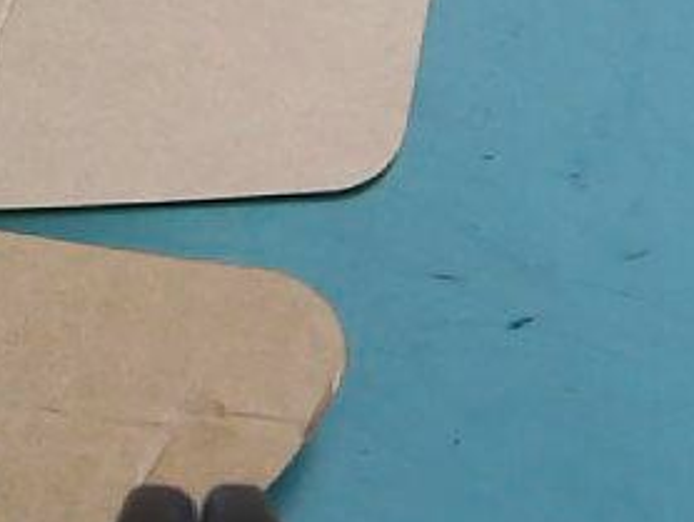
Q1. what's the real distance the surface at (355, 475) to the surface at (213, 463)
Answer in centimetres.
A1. ~2.8 centimetres

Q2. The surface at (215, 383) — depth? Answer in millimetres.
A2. That's 250 millimetres.

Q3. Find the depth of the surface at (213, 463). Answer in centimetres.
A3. Roughly 24.3 centimetres.

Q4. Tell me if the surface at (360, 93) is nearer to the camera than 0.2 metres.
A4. No

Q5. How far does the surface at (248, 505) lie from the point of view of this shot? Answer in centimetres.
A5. I'd estimate 11.3 centimetres.

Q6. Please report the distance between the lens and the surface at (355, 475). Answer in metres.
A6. It's roughly 0.248 metres from the lens.

